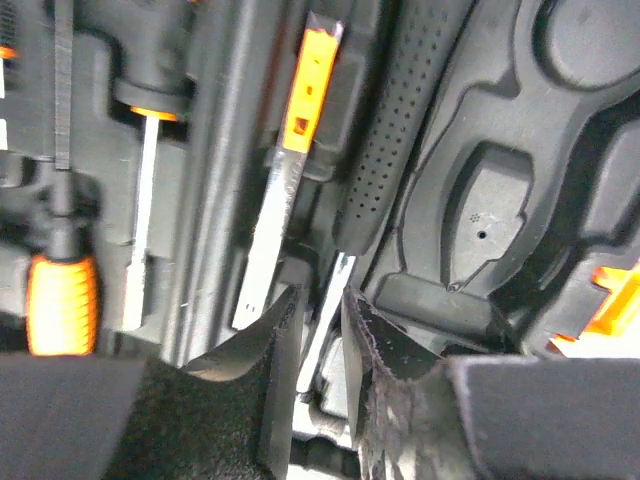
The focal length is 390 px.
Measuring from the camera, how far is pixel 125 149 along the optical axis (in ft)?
0.493

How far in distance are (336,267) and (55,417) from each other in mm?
134

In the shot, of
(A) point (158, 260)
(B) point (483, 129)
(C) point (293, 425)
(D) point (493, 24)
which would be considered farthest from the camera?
(C) point (293, 425)

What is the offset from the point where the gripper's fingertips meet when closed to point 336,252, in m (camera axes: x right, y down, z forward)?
(0.006, -0.015, 0.013)

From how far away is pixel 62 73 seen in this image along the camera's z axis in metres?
0.142

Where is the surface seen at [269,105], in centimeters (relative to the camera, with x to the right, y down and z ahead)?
(-1.8, -4.8, 13.4)

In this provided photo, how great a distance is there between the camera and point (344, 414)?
0.617 ft

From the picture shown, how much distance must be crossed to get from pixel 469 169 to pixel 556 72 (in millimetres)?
41

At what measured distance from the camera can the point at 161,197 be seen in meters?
0.157

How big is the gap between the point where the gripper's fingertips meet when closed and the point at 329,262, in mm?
19

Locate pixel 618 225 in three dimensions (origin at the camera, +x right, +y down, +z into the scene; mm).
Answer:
(102, -7, 133)

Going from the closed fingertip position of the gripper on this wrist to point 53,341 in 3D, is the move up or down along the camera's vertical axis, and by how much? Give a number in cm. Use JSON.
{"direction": "down", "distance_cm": 2.7}

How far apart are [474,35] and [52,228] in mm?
179

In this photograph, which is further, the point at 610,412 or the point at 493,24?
the point at 493,24

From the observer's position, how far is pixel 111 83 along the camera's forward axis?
142 mm

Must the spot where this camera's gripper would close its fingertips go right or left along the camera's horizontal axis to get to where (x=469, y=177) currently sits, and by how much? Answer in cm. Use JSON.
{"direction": "right", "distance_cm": 5.5}

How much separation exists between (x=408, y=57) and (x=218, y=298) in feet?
0.383

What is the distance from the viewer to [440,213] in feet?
0.520

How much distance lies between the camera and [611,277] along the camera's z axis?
13.8 centimetres

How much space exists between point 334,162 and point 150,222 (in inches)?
3.17

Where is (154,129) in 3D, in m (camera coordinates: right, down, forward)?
(-0.064, -0.043, 0.147)

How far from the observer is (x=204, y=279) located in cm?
16.0

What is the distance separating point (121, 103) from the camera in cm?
14.6

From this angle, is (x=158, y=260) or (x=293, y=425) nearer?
(x=158, y=260)

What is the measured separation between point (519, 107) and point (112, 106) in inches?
5.91

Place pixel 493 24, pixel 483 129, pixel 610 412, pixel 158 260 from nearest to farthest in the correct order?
pixel 610 412 → pixel 493 24 → pixel 483 129 → pixel 158 260

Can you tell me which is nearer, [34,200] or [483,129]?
[483,129]
